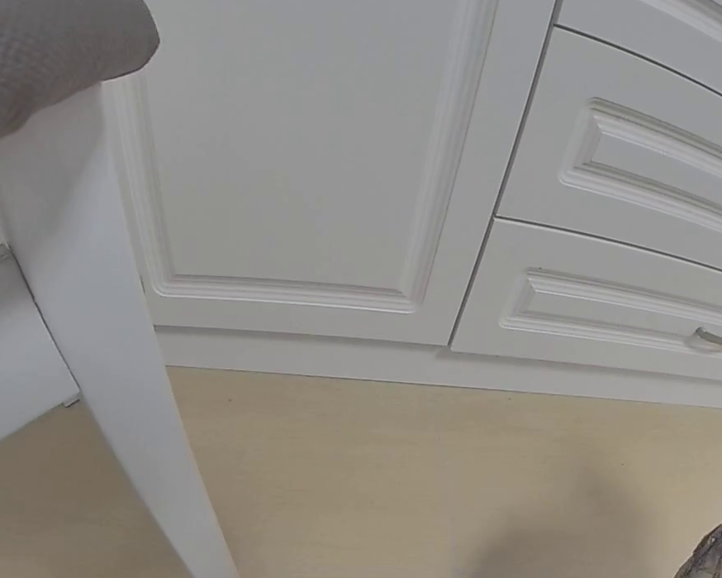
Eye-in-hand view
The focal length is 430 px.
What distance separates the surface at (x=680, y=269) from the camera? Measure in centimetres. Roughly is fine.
Around 45 centimetres.
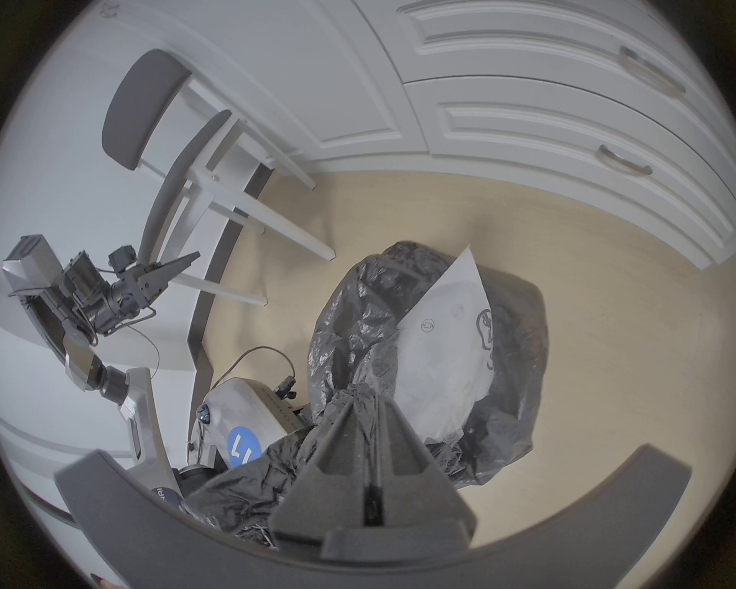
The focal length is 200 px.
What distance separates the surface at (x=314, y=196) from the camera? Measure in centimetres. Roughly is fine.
Around 71 centimetres.
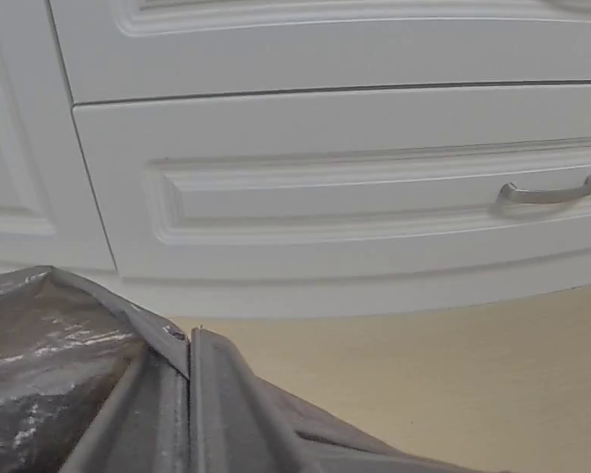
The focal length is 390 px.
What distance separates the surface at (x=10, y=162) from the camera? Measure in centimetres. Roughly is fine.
Around 28 centimetres.
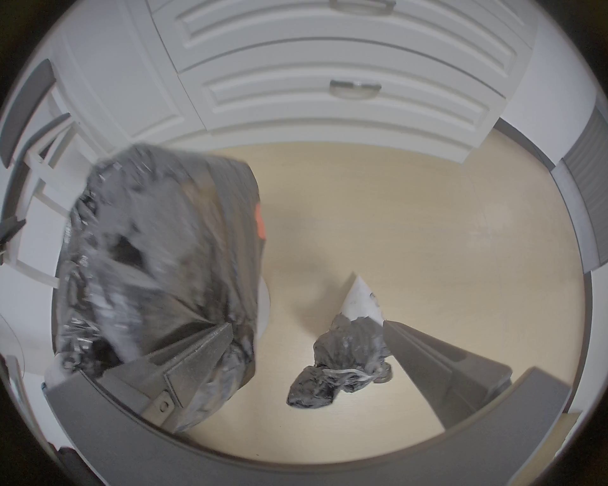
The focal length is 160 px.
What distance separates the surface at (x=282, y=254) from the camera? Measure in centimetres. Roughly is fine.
Around 31 centimetres.
